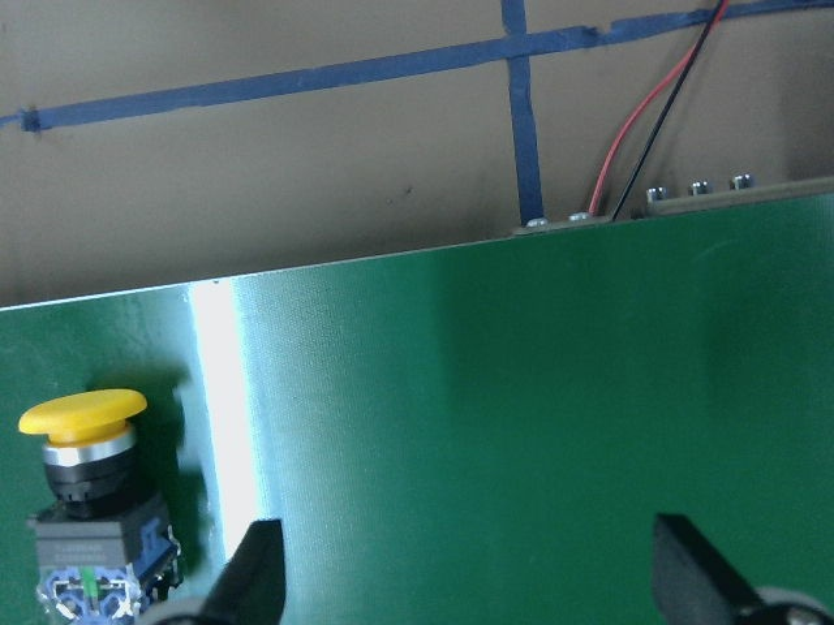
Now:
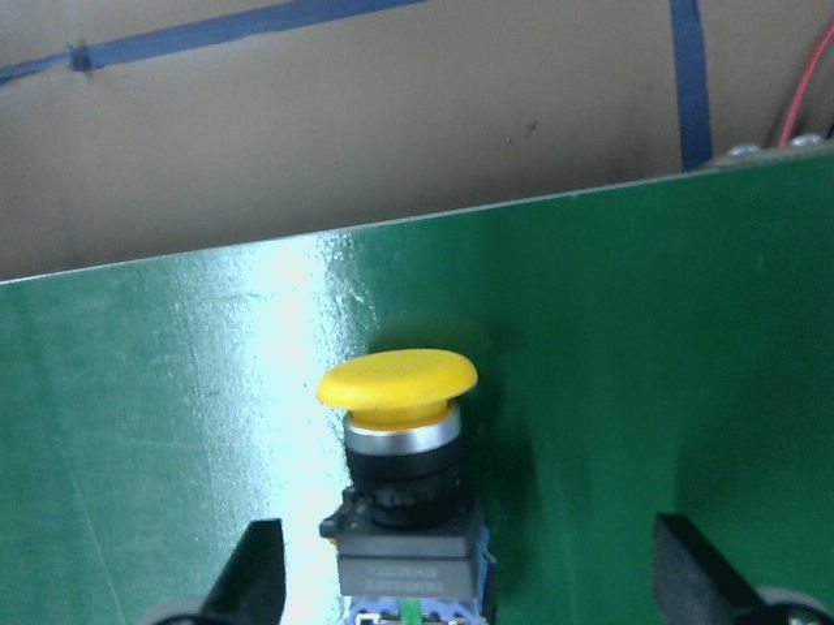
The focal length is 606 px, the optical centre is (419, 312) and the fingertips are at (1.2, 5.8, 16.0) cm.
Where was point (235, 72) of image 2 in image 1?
[165, 138]
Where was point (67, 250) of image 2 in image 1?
[14, 284]
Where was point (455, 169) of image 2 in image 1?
[348, 223]
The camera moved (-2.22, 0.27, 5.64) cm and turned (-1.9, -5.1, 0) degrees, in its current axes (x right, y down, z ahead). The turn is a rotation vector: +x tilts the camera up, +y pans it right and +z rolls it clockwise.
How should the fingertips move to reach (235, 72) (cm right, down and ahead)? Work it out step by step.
Same point in image 1: (165, 138)
Lens distortion: small
With the camera's turn undone = (165, 138) rotated by (1.9, 5.1, 0) degrees = (224, 122)
Disparity in y = 122 − 72 = 50 px
Pixels from centre = 122 − 312 = -190 px
Depth = (focal length × move down − pixels from centre × move ahead) / disparity = (606 × 0.27 − (-190) × 5.64) / 50 = (163.62 − (-1071.6)) / 50 = 1235.22 / 50 = 24.7 cm
Right of the camera = (x − centre x) × depth / focal length = (235 − 419) × 24.7 / 606 = -7.5 cm
Down from the camera = (y − centre y) × depth / focal length = (72 − 312) × 24.7 / 606 = -9.8 cm
From the fingertips = (right, down, depth) − fingertips = (-7.5, -9.8, 24.7) − (1.2, 5.8, 16.0) = (-8.7, -15.6, 8.7) cm
Between the fingers? no
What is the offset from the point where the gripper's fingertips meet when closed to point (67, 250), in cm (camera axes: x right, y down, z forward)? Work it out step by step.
Same point in image 1: (14, 284)
Lens distortion: small
With the camera's turn undone = (14, 284) rotated by (1.9, 5.1, 0) degrees = (87, 266)
Disparity in x = 87 − 67 = 20 px
Pixels from centre = 87 − 419 = -332 px
Depth = (focal length × move right − pixels from centre × move ahead) / disparity = (606 × (-2.22) − (-332) × 5.64) / 20 = (-1345.32 − (-1872.48)) / 20 = 527.16 / 20 = 26.4 cm
Right of the camera = (x − centre x) × depth / focal length = (67 − 419) × 26.4 / 606 = -15.3 cm
Down from the camera = (y − centre y) × depth / focal length = (250 − 312) × 26.4 / 606 = -2.7 cm
From the fingertips = (right, down, depth) − fingertips = (-15.3, -2.7, 26.4) − (1.2, 5.8, 16.0) = (-16.5, -8.5, 10.4) cm
Between the fingers? no
